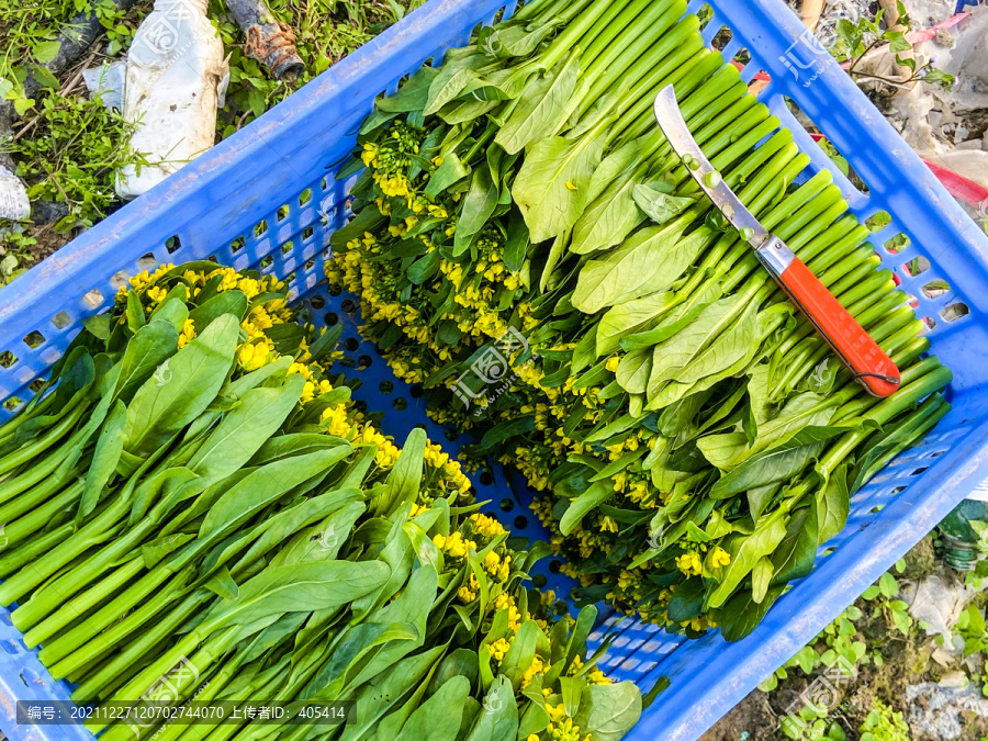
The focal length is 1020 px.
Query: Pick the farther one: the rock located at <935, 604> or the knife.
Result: The rock.
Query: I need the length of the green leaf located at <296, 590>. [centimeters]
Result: 9cm.
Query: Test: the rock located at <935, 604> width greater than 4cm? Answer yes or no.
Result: Yes.
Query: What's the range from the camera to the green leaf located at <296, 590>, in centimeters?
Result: 49cm.
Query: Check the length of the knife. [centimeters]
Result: 20cm.
